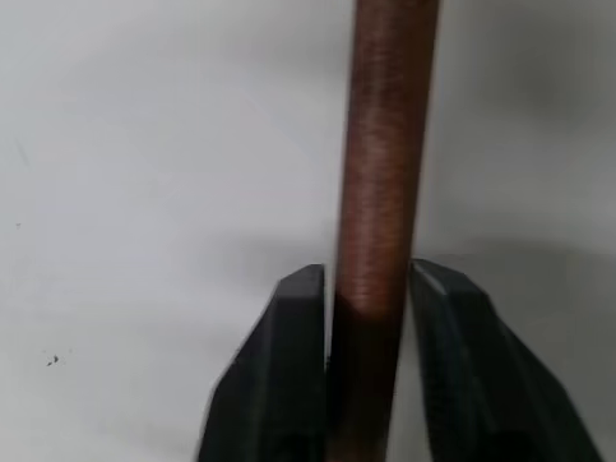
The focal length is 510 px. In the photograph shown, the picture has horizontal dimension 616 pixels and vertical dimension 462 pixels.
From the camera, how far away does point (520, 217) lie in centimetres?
9.8

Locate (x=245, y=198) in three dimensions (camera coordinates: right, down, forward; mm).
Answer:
(-14, -7, 112)

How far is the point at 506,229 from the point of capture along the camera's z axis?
0.099 m

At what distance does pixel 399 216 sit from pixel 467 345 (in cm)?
2.4

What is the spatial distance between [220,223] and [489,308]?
0.210 ft

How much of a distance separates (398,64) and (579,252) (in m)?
0.055

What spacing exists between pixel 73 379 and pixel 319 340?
98mm

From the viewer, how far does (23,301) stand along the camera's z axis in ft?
0.454

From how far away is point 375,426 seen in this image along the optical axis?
89 mm

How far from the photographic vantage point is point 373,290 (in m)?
0.084

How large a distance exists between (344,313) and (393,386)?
0.017 metres

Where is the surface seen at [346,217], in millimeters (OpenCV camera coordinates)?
(6, -2, 85)

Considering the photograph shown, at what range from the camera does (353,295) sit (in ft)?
0.279

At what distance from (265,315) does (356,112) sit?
1.38 inches

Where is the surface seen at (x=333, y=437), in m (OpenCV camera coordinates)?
(0.005, 0.037, 0.089)

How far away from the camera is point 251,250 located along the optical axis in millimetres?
114

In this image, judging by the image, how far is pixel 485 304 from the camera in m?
0.075

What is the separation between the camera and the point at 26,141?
0.129 meters
